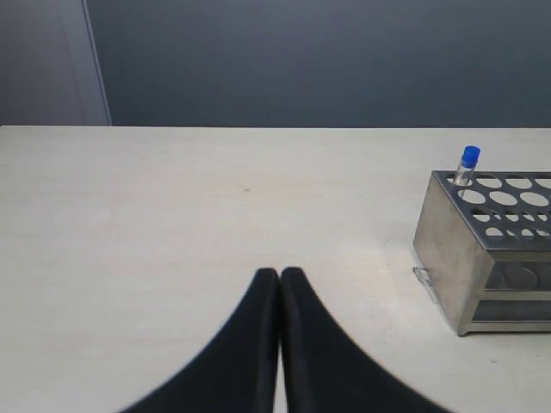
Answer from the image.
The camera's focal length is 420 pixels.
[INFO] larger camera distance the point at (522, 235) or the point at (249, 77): point at (249, 77)
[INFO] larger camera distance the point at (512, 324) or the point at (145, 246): point at (145, 246)
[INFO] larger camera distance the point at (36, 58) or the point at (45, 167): point at (36, 58)
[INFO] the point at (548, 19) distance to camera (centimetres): 88.1
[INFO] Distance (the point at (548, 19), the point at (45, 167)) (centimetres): 98.1
